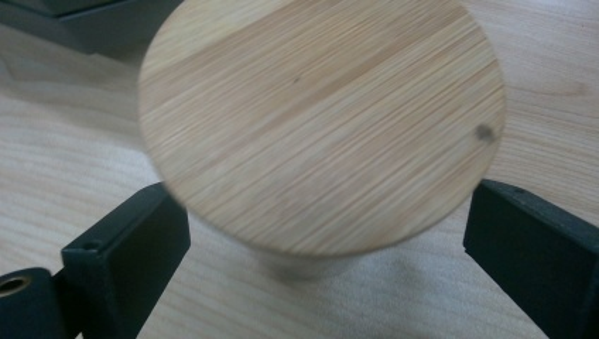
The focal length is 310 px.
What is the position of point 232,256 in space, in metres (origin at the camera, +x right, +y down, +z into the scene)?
(-0.029, 0.038, 0.133)

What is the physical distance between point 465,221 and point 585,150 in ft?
0.234

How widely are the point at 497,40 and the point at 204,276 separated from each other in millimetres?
199

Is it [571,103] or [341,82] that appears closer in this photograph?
[341,82]

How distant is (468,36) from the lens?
6.2 centimetres

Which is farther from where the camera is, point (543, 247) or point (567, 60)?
point (567, 60)

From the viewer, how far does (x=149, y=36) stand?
159 millimetres

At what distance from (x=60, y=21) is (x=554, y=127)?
235mm

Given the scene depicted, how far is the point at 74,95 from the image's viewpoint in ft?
0.562

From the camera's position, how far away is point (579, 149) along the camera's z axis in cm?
14.5

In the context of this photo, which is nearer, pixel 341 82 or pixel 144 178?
pixel 341 82

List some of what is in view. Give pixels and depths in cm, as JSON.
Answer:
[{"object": "round wooden lid", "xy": [318, 120], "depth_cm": 5.6}]

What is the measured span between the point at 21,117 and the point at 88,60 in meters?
0.048

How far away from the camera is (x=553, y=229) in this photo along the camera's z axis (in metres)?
0.065

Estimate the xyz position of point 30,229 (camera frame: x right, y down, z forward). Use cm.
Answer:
(-12.6, 2.8, 14.3)

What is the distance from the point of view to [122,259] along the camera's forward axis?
0.199ft

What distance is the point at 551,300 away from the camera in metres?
0.067

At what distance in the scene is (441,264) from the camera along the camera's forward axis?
5.01 inches
